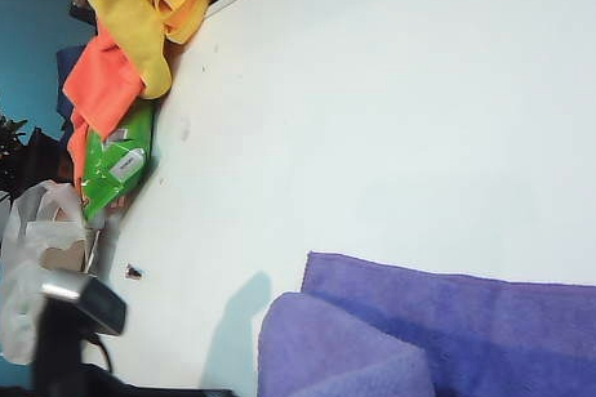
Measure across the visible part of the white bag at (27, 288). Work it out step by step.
Actual span ≈ 25.2 cm
Endpoints: (6, 357), (61, 184)
Apparent span = √((61 − 6)² + (357 − 184)²) = 182 px
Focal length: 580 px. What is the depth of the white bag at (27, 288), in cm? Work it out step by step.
Distance = focal length × actual span ÷ apparent span = 580 × 25.2 ÷ 182 = 80.3 cm
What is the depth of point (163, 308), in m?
0.592
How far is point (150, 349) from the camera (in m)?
0.592
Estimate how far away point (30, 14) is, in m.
2.995
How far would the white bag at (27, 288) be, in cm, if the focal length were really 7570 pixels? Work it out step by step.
Distance = focal length × actual span ÷ apparent span = 7570 × 25.2 ÷ 182 = 1048.2 cm
